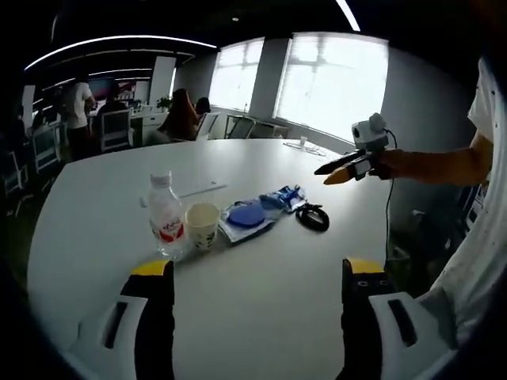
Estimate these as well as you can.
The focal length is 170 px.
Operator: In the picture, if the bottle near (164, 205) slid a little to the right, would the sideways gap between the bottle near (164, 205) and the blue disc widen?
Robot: No
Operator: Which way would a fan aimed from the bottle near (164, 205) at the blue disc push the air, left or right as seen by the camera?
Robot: Right
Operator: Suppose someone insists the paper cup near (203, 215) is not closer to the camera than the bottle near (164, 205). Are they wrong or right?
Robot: Right
